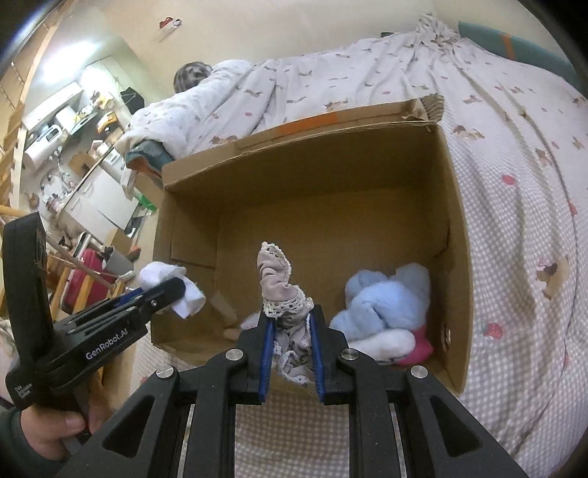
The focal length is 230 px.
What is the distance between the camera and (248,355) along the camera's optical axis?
0.08m

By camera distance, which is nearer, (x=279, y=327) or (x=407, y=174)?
(x=279, y=327)

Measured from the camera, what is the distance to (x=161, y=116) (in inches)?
20.42

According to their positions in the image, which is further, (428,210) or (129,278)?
(129,278)

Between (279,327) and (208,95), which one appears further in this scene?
(208,95)

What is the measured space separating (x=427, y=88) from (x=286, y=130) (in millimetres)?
446

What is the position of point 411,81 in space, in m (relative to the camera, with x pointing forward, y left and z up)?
(0.440, -0.345, 0.502)

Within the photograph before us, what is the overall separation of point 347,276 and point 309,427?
6.26 inches

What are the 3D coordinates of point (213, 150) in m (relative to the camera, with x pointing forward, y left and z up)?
(0.314, 0.124, 0.164)

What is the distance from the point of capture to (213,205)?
0.29m

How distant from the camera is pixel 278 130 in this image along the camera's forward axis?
1.080ft

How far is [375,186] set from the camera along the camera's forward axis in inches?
8.78

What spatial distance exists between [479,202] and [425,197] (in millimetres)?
94

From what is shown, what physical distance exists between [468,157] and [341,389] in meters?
0.35

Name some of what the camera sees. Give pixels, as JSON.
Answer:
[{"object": "beige lace-edged scrunchie", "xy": [278, 283]}]

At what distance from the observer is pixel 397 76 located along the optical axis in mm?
500

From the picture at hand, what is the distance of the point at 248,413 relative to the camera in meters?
0.20

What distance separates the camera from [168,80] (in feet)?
7.17
